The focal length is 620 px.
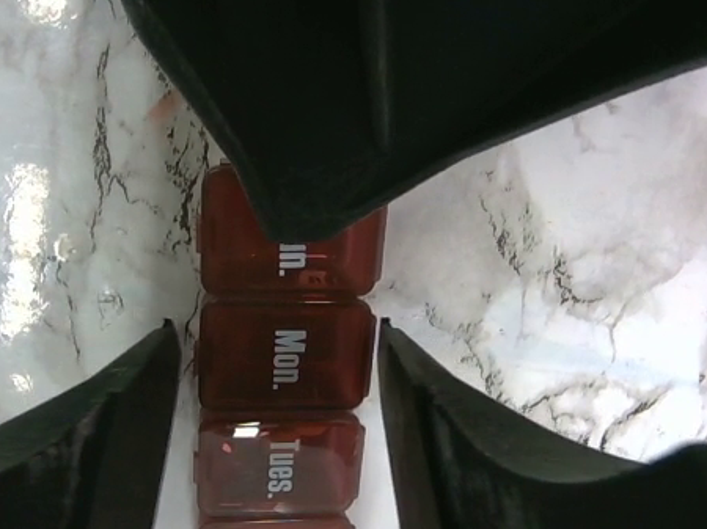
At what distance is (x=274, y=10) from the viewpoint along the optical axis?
0.234 feet

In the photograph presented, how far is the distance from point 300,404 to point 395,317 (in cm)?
3.8

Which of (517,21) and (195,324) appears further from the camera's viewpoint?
(195,324)

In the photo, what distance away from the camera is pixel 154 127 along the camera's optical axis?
0.140m

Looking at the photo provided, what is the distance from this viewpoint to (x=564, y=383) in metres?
0.184

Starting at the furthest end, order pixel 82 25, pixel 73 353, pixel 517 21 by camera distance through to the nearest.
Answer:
pixel 73 353 > pixel 82 25 > pixel 517 21

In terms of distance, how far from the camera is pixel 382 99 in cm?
8.1

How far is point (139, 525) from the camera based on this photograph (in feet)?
0.345

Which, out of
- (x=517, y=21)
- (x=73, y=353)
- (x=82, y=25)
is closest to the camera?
(x=517, y=21)

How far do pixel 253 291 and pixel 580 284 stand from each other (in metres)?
0.094

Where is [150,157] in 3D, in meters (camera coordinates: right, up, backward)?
(-0.048, 0.025, -0.141)

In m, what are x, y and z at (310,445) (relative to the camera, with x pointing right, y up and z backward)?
(-0.010, -0.042, -0.144)

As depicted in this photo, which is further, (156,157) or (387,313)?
(387,313)

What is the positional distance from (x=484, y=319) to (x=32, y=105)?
12.6 cm

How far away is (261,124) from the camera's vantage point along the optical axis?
0.086m

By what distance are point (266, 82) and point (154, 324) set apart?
91 millimetres

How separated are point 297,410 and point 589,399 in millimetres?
94

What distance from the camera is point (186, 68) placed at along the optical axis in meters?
0.070

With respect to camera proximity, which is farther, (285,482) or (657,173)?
(657,173)

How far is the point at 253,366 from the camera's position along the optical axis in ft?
0.446

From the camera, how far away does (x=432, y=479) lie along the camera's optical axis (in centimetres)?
8.5

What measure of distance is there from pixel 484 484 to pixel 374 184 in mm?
49

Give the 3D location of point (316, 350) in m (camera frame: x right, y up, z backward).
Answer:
(-0.009, -0.019, -0.139)
